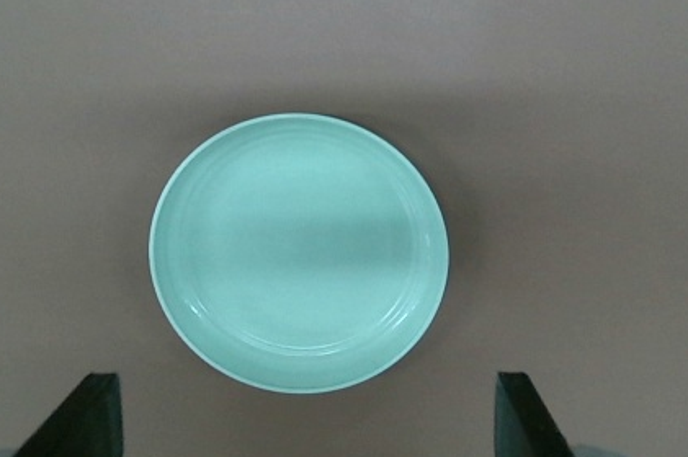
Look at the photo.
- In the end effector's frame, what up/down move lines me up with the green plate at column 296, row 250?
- down: 3.3 cm
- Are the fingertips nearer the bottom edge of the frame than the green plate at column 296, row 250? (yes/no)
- yes
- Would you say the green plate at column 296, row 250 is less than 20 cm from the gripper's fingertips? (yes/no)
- no
